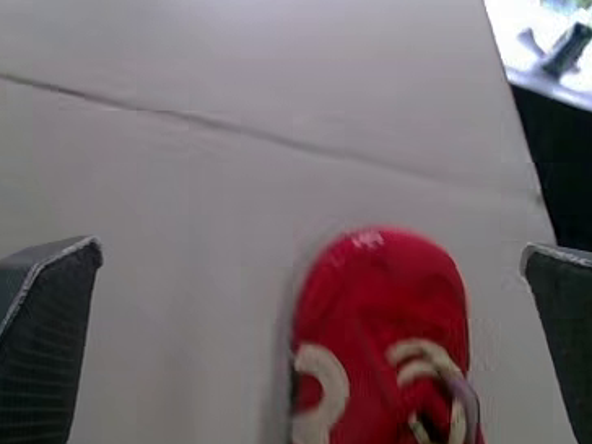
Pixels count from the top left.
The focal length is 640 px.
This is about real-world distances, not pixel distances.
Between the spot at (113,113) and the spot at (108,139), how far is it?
1.8 cm

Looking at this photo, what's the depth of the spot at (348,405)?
22.9 cm

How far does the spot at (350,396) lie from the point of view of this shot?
23.1 cm

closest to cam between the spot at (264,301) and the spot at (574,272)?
the spot at (574,272)

